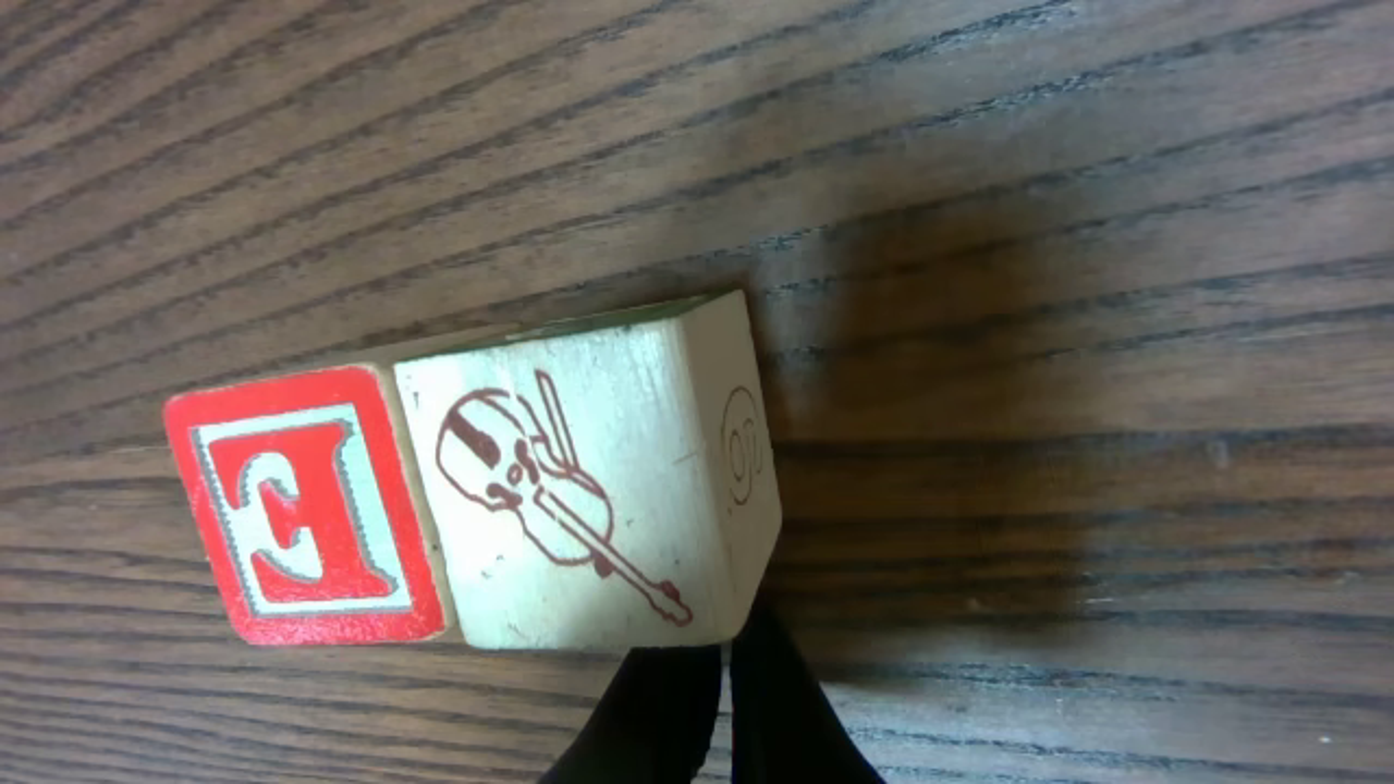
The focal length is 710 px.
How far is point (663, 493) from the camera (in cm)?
6.2
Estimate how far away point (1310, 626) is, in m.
0.078
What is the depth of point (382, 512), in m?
0.071
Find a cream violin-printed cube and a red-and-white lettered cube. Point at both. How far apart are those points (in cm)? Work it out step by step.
Cream violin-printed cube: at (589, 432), depth ≈ 6.3 cm
Red-and-white lettered cube: at (316, 532), depth ≈ 7.3 cm
Offset across the image ≈ 3.2 cm
Depth offset = 7.3 - 6.3 = 1.0 cm
Straight-line distance = √(offset across the image² + depth offset²) = √(3.2² + 1.0²) = 3.4 cm
